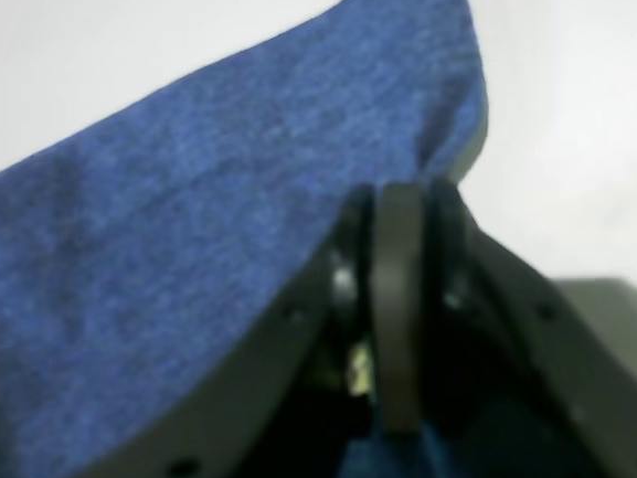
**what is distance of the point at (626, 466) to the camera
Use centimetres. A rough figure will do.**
Roughly 5 cm.

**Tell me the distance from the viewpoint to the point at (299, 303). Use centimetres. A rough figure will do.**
Roughly 9 cm.

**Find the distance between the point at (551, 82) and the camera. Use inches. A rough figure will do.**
Roughly 5 in.

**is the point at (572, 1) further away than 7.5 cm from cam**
Yes.

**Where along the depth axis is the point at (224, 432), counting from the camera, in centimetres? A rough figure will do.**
Roughly 7 cm.

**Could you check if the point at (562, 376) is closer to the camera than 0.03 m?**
No.

